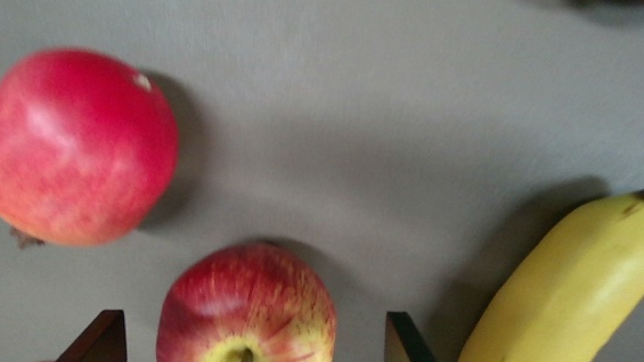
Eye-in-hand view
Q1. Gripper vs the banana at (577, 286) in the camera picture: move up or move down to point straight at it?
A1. Up

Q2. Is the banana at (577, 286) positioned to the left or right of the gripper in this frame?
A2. Right

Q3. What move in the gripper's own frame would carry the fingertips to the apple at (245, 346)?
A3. Left by 0.3 cm, down by 0.3 cm, back by 0.3 cm

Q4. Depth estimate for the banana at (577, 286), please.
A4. 17.0 cm

